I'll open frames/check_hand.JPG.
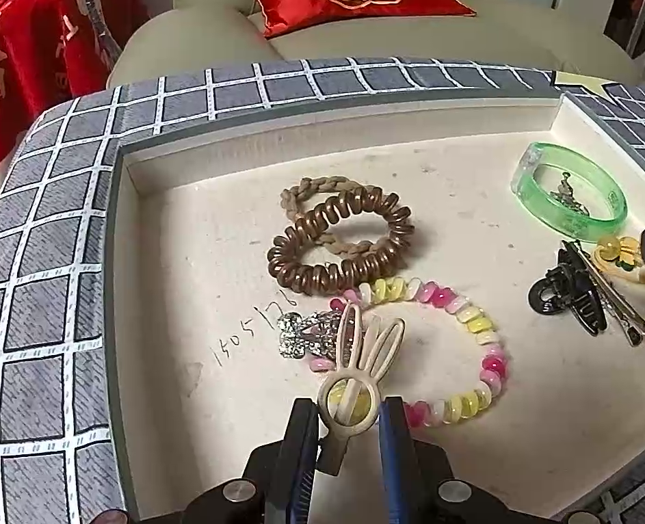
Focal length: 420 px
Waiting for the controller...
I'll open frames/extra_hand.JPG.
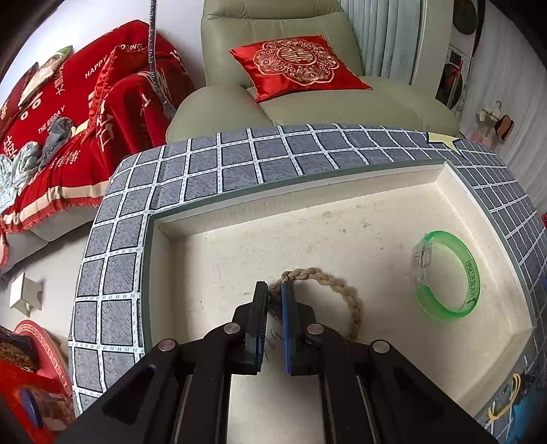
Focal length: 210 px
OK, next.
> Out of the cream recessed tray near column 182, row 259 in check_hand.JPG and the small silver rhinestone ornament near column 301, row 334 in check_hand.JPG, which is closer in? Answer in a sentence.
Of the cream recessed tray near column 182, row 259 in check_hand.JPG and the small silver rhinestone ornament near column 301, row 334 in check_hand.JPG, the shallower in depth is the small silver rhinestone ornament.
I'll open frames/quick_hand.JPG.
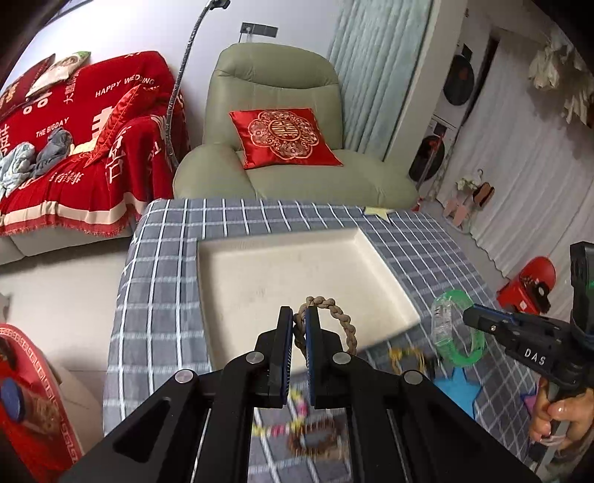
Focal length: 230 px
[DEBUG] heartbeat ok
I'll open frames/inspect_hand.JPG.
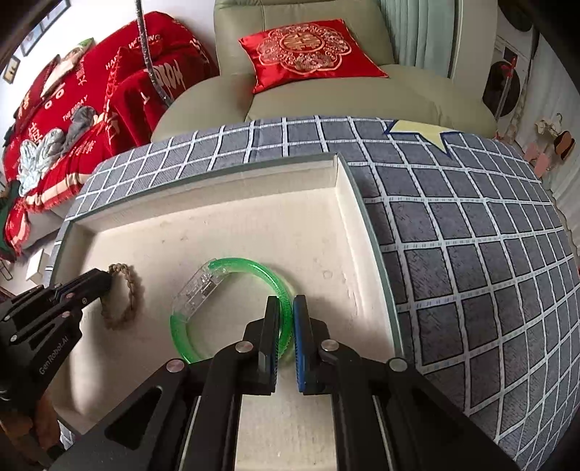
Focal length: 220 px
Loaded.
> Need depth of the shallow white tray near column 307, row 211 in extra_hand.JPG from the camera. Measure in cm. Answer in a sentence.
The z-distance from the camera to the shallow white tray near column 307, row 211 in extra_hand.JPG is 16.7 centimetres.
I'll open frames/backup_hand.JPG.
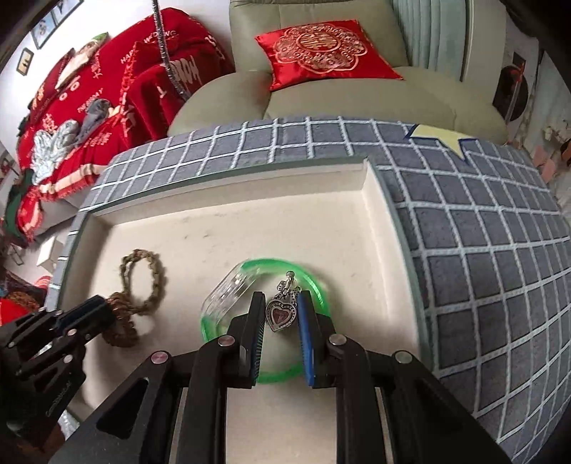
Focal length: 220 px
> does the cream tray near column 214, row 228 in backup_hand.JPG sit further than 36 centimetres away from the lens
no
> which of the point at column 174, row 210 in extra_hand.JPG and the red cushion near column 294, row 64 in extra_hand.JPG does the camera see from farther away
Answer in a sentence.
Between the point at column 174, row 210 in extra_hand.JPG and the red cushion near column 294, row 64 in extra_hand.JPG, the more distant from the lens is the red cushion near column 294, row 64 in extra_hand.JPG.
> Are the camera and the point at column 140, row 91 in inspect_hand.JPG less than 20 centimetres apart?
no
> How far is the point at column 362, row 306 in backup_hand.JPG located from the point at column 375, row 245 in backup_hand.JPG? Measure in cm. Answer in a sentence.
The point at column 362, row 306 in backup_hand.JPG and the point at column 375, row 245 in backup_hand.JPG are 4.4 centimetres apart.
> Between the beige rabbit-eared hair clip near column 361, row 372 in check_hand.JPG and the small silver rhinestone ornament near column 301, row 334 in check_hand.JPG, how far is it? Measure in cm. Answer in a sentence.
The beige rabbit-eared hair clip near column 361, row 372 in check_hand.JPG lies at a distance from the small silver rhinestone ornament near column 301, row 334 in check_hand.JPG of about 2.5 centimetres.
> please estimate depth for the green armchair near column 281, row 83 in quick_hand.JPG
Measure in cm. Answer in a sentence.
The photo places the green armchair near column 281, row 83 in quick_hand.JPG at a depth of 96.9 centimetres.
